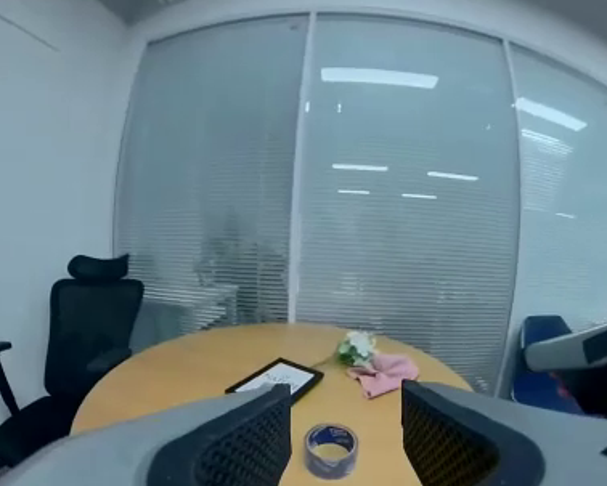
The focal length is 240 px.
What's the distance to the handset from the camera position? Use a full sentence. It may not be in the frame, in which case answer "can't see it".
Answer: can't see it
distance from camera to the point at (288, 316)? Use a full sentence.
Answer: The point at (288, 316) sits 107.2 cm from the camera.
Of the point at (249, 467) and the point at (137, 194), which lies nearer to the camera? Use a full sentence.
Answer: In the comparison between the point at (249, 467) and the point at (137, 194), the closer to the camera is the point at (249, 467).
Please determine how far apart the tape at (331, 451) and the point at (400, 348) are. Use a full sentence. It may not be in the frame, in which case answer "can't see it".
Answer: The segment joining the tape at (331, 451) and the point at (400, 348) has a length of 52.2 cm.
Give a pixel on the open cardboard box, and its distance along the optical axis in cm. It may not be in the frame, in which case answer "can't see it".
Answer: can't see it
